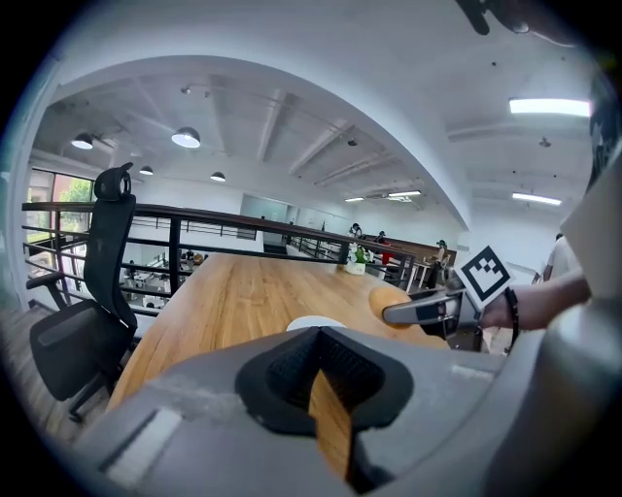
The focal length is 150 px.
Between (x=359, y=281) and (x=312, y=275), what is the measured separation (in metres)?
0.261

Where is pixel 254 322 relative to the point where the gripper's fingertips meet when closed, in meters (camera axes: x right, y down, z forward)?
(-0.140, 0.111, 0.187)

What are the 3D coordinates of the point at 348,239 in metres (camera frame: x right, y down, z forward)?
(0.290, -0.087, 1.173)

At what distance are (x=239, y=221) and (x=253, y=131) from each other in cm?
437.0

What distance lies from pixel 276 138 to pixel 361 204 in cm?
407.4

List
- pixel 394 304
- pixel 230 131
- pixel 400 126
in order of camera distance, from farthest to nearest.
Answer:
pixel 230 131
pixel 400 126
pixel 394 304

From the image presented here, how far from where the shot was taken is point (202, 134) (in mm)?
3252

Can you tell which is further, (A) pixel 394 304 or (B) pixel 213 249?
(B) pixel 213 249

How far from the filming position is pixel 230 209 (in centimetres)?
526.6

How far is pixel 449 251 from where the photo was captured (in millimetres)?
3753

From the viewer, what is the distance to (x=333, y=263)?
115.0 centimetres

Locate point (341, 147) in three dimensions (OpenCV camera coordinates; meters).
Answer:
(0.776, -2.784, 3.440)

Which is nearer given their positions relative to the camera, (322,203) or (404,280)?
(404,280)

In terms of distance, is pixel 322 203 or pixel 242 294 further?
pixel 322 203

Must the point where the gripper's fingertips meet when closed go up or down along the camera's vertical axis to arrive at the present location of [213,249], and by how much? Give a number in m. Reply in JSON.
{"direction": "up", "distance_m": 0.054}

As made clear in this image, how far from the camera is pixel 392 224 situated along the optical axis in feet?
17.672

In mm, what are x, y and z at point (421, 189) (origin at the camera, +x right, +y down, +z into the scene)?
(3503, -1953, 3910)

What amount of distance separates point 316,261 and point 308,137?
4015 mm

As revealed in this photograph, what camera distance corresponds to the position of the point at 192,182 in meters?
4.451

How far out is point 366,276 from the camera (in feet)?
3.047

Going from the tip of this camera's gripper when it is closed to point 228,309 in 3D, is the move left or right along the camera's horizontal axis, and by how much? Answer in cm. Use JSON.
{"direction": "left", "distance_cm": 21.4}

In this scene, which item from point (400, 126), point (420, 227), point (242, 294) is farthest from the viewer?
point (420, 227)

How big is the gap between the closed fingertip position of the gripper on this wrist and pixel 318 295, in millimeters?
416

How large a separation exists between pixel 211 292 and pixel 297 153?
5341 millimetres

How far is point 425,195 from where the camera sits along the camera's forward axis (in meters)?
4.389

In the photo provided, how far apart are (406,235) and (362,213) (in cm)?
198.2

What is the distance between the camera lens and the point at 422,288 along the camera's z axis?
146.58 inches
